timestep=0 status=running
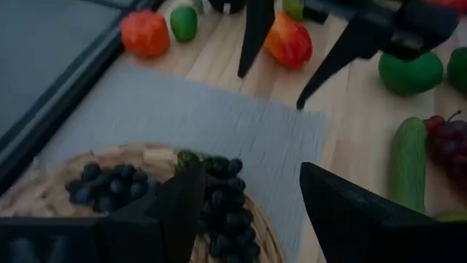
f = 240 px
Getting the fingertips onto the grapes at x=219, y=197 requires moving 26 mm to the left, 81 mm down and 98 mm forward.
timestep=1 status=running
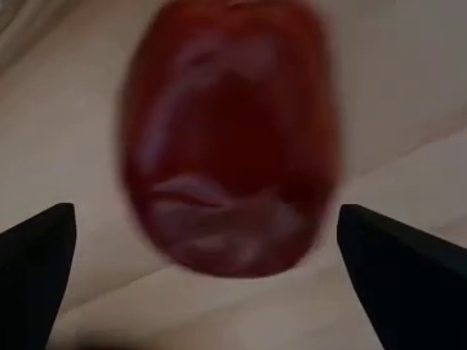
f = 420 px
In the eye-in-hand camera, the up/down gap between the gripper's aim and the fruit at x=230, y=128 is 23 mm up.
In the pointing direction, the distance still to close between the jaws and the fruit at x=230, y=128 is 9 mm.
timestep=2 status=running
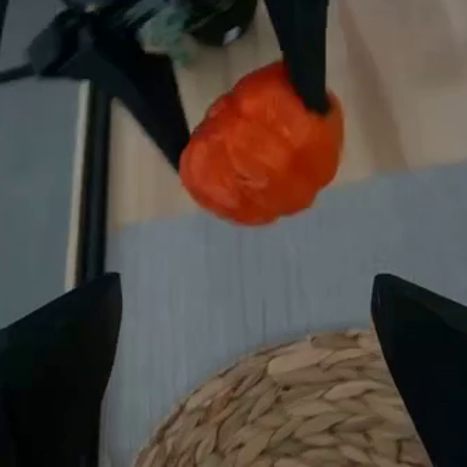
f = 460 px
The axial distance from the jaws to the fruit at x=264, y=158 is 80 mm.
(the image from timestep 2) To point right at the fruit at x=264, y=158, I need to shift 8 mm to the right and 16 mm up.
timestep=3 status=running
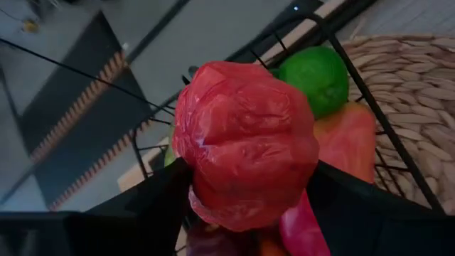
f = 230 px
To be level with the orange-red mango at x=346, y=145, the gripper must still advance 44 mm.
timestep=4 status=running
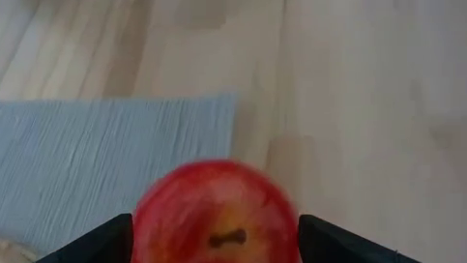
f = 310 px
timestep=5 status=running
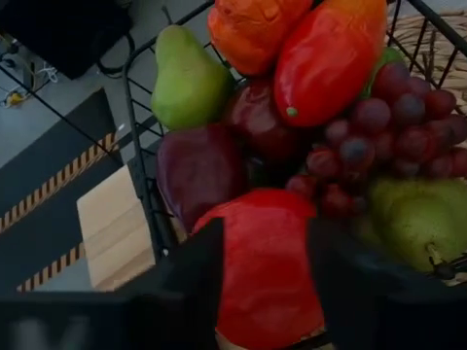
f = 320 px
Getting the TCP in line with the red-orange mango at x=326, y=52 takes 37 mm to the right and 61 mm up.
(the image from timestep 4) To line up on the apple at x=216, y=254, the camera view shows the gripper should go down.
